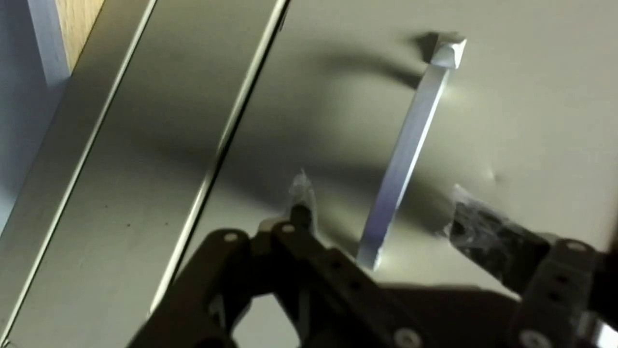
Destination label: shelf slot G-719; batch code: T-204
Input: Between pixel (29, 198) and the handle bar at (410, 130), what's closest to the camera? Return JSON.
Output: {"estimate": "handle bar at (410, 130)"}
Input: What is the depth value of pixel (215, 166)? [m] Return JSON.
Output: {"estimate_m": 0.196}
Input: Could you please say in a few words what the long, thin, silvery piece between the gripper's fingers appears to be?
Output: A metal handle bar
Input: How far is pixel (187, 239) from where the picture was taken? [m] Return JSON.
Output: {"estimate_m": 0.196}
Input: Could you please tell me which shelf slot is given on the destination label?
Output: The destination label gives shelf slot G-719.
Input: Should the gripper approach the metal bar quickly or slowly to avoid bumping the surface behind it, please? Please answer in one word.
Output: Slowly
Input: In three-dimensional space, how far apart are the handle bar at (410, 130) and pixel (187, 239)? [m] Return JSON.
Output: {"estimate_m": 0.132}
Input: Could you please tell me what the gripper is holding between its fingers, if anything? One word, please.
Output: Nothing
